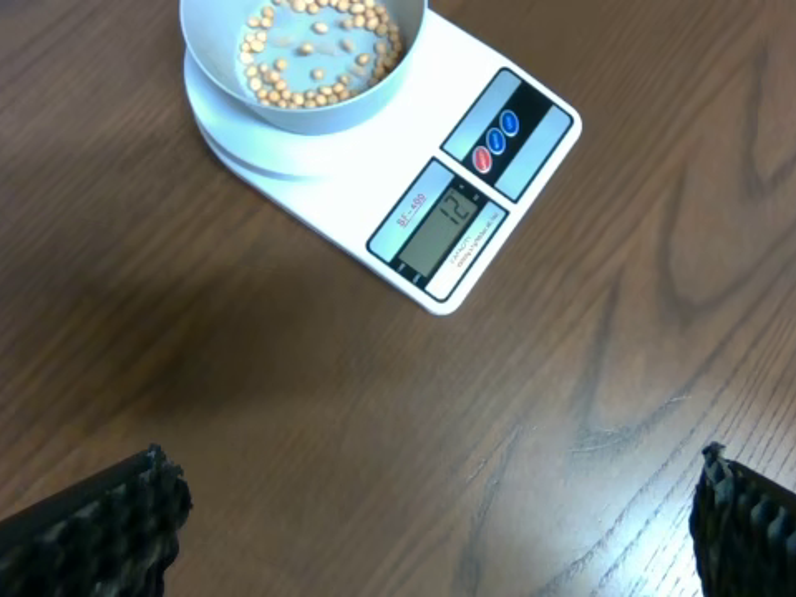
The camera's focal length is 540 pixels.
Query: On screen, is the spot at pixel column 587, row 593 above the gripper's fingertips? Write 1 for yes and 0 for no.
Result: 0.
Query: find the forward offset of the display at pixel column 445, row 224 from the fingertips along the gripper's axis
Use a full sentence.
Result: Only counting the approach direction, the display at pixel column 445, row 224 is forward of the fingertip plane by 22.3 cm.
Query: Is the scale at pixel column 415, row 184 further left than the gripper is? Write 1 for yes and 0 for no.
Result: 1
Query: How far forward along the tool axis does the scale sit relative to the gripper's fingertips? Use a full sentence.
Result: The approach depth from the fingertips to the scale is about 23.3 cm.
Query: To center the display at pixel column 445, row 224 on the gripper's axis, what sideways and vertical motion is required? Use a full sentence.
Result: In gripper coordinates, pointing the fingers straight at the display at pixel column 445, row 224 calls for a shift of 0.1 cm to the right and 2.5 cm down.
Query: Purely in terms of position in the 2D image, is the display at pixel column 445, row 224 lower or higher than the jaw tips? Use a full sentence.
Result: In the 2D image, the display at pixel column 445, row 224 appears higher than the jaw tips.
